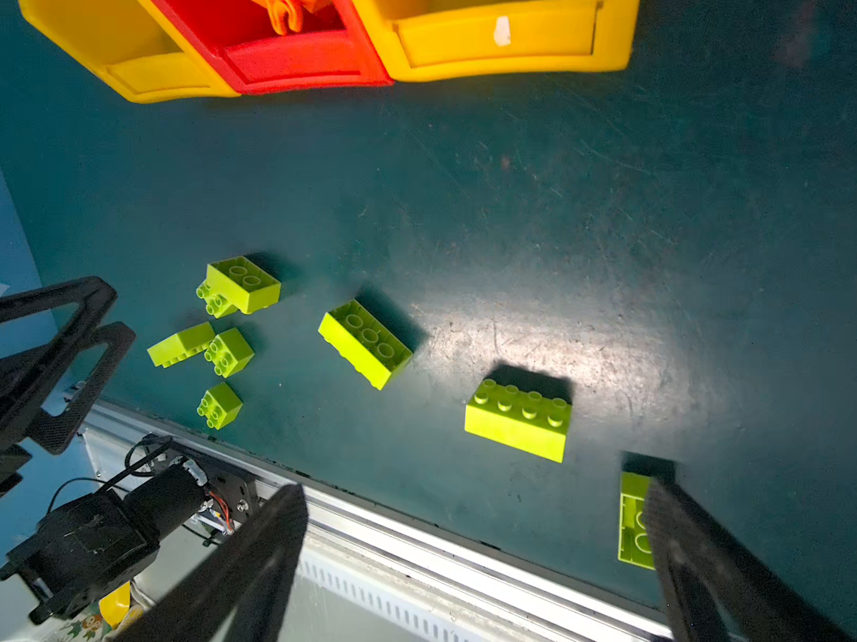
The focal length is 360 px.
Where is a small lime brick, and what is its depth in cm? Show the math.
Position in the image: (189, 342)
Endpoints: (151, 360), (213, 331)
Apparent span = sqrt((213 - 151)^2 + (360 - 331)^2) = 68 px
Real span: about 6.9 cm
Depth = focal length * real span / apparent span = 360 * 6.9 / 68 = 36.5 cm
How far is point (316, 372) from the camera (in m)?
0.327
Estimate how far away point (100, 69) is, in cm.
25.6
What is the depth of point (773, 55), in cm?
15.9
